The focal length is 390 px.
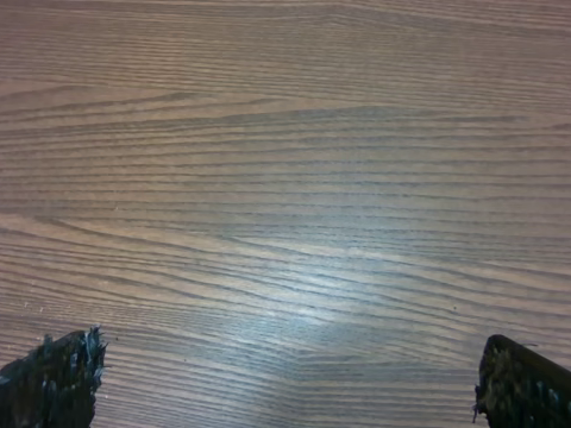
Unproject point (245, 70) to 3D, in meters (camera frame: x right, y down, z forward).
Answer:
(-0.034, -0.123, 0.329)

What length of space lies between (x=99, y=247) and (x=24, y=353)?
3.39 inches

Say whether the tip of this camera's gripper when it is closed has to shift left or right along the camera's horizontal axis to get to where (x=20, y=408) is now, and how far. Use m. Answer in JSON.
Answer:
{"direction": "left", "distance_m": 0.049}

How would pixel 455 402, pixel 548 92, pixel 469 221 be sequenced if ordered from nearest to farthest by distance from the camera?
pixel 455 402 → pixel 469 221 → pixel 548 92

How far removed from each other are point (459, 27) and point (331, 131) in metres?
0.15

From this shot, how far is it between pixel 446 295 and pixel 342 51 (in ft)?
0.71

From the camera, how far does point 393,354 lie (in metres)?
0.25

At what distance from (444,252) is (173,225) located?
0.20m

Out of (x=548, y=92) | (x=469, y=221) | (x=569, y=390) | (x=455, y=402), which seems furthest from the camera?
(x=548, y=92)

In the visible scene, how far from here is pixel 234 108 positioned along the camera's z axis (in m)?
0.32

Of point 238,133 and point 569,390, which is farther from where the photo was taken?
point 238,133

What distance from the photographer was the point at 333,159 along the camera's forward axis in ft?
0.98

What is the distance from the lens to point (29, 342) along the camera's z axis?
273 mm

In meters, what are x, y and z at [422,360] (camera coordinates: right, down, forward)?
(0.090, 0.096, 0.251)

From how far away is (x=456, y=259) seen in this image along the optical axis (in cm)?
26.9

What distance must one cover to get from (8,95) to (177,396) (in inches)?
11.55

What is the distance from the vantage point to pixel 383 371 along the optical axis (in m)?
0.25

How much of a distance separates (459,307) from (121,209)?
0.840ft

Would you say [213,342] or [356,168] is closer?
[213,342]

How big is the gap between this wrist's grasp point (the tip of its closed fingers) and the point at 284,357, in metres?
0.17

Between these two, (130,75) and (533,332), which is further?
(130,75)

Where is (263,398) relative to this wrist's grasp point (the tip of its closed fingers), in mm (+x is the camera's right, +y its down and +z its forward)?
(-16, 86, 156)

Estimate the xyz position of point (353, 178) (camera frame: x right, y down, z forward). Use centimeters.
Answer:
(5.2, -2.7, 29.3)

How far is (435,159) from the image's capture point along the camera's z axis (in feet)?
0.96

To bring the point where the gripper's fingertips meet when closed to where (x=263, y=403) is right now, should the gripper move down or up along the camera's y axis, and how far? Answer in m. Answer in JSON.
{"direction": "down", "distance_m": 0.089}

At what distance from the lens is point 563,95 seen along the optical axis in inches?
11.86

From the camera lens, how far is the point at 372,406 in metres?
0.24
